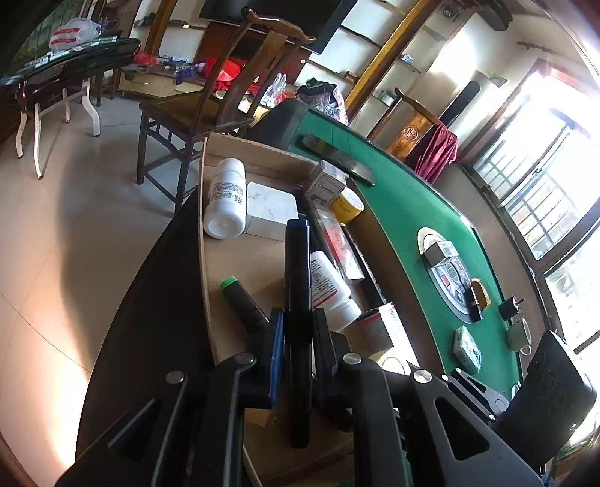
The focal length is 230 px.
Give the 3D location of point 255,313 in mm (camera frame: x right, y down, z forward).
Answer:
(-28, 39, 146)

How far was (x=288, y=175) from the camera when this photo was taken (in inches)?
10.63

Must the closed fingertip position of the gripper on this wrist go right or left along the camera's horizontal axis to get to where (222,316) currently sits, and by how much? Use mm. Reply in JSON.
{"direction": "left", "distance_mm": 50}

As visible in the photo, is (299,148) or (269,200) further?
(299,148)

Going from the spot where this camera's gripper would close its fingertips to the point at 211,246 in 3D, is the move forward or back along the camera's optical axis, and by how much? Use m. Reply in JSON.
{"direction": "forward", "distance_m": 0.042}

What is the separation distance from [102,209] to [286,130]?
40.99 inches

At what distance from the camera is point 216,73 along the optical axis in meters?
0.541

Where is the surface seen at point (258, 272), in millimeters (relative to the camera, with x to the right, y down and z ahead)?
(-31, 15, 182)

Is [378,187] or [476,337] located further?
[378,187]

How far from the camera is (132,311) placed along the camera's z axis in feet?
0.426

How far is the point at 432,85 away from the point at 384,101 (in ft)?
1.635

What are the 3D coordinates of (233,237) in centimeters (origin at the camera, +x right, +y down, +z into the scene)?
(-5.2, -1.3, 18.0)

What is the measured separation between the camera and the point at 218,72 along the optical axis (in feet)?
1.771

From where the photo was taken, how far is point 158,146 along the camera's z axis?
1.185 metres

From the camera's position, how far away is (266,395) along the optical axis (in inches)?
2.48

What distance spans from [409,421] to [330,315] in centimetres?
10.8

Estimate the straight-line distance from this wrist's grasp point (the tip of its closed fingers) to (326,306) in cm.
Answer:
3.7

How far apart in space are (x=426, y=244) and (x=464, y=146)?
202.8 centimetres

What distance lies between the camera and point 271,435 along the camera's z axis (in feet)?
0.372

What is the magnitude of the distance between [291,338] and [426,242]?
0.402m

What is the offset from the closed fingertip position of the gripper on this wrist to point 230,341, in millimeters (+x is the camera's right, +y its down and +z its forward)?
(-44, 23, 8)

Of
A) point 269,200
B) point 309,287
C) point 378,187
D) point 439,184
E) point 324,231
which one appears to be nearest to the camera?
point 309,287

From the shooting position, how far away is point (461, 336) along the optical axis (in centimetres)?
26.8

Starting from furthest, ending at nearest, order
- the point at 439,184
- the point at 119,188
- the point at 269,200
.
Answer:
the point at 439,184 → the point at 119,188 → the point at 269,200

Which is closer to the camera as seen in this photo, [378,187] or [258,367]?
[258,367]

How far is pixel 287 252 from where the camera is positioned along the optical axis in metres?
0.127

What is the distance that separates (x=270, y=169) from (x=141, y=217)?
0.992 m
